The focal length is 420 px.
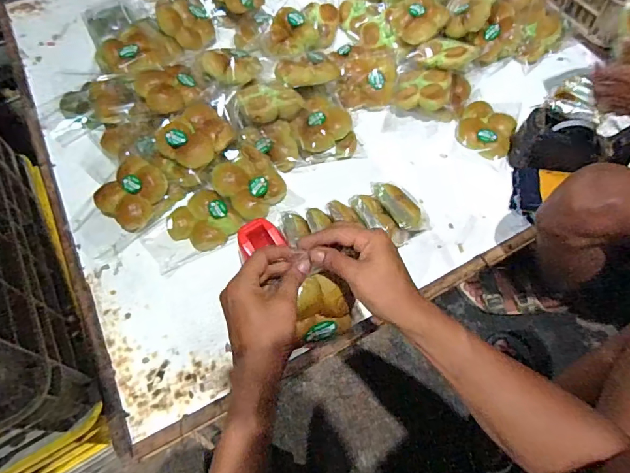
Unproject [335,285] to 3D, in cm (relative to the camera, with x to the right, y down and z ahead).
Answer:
(2.3, 5.3, 45.8)

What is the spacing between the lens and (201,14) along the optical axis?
967mm

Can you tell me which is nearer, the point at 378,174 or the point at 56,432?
the point at 56,432

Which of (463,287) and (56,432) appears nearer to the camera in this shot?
(56,432)

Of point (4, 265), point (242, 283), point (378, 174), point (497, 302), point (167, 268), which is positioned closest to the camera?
point (242, 283)

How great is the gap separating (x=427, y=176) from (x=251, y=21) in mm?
546

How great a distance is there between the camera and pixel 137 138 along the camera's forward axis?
2.698ft

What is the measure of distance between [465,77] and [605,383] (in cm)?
67.0

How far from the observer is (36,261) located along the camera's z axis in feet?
2.23

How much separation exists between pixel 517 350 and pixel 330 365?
398 millimetres

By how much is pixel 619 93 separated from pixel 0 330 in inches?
35.44

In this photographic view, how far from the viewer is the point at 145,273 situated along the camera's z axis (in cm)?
73.3

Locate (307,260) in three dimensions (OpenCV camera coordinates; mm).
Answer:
(-7, 24, 431)

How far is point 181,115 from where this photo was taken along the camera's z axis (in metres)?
0.75

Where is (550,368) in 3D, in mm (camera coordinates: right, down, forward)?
(495, 278, 860)

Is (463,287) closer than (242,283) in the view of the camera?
No

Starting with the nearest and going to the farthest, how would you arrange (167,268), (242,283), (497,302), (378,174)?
1. (242,283)
2. (167,268)
3. (378,174)
4. (497,302)

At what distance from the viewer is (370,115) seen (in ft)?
2.87

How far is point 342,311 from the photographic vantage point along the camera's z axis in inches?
18.33

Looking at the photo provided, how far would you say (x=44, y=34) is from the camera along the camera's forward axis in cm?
105.5

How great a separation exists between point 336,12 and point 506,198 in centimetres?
59.8

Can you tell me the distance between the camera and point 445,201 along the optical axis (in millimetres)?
791
